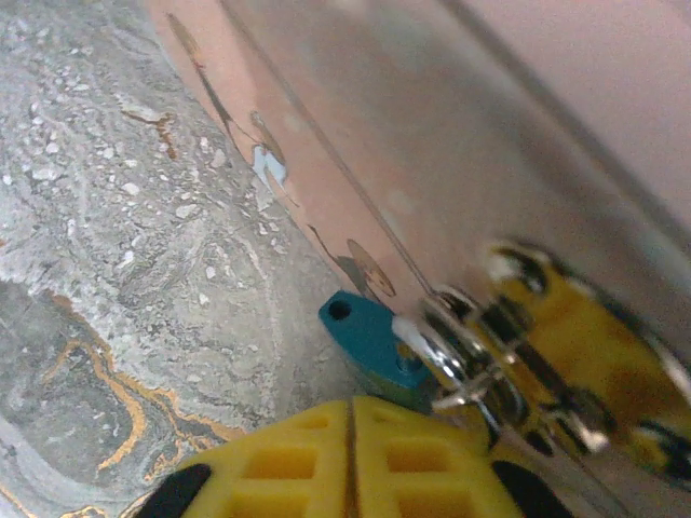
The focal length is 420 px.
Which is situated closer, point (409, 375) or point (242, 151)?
point (409, 375)

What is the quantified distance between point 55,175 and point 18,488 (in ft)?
0.245

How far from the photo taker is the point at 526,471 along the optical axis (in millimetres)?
62

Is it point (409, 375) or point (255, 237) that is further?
point (255, 237)

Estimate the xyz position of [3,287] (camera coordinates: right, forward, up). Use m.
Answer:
(-0.083, 0.101, -0.007)

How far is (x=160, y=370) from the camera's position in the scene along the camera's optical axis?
0.099 meters

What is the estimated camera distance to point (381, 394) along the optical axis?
9.5 cm

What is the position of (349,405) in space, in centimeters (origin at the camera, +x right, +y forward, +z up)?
(0.0, 8.8, -3.0)

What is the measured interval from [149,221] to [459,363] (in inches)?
3.37

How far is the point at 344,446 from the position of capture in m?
0.071

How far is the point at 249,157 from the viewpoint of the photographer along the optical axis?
11.0 cm

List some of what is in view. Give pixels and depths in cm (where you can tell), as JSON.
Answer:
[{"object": "pink tin", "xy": [356, 120]}, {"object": "padlock", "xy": [366, 335], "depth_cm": 9.1}, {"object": "silvery shackle", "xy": [449, 351], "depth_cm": 6.4}]

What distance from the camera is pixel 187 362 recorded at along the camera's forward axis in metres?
0.100

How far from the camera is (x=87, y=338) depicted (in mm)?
100

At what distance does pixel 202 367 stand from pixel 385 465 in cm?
5.4

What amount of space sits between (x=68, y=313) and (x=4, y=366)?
0.057 ft

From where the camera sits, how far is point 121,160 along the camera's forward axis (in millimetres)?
113
